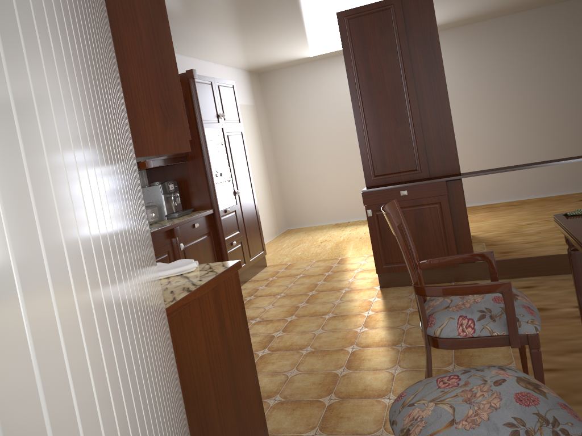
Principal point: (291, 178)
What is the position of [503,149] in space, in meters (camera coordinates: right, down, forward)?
(2.88, -0.39, 6.80)

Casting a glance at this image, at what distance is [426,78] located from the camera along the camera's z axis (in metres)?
3.81

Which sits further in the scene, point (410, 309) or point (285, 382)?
point (410, 309)

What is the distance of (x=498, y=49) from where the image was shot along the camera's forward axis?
6.69 meters

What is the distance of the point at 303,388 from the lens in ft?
8.33

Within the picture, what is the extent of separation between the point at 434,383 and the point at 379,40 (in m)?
3.12

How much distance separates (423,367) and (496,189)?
194 inches

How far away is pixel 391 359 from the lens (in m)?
2.69

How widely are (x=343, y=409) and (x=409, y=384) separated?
35 centimetres

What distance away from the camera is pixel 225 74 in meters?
6.55

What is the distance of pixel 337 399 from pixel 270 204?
199 inches

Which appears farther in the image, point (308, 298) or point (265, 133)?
point (265, 133)

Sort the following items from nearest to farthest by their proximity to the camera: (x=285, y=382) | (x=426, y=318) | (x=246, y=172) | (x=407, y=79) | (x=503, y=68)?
(x=426, y=318)
(x=285, y=382)
(x=407, y=79)
(x=246, y=172)
(x=503, y=68)

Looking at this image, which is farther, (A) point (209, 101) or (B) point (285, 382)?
(A) point (209, 101)

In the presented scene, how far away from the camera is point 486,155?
6.88m

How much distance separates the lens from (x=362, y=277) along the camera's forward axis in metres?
4.35

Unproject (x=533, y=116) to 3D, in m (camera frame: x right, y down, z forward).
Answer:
(3.21, -0.82, 6.64)

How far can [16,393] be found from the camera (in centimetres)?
19

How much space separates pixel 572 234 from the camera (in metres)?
1.71

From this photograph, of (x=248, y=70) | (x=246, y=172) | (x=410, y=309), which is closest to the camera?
(x=410, y=309)

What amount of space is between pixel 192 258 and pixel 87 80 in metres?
3.52

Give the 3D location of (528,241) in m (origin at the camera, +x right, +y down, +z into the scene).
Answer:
(2.17, 0.58, 4.60)

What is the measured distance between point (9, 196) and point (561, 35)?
741 centimetres
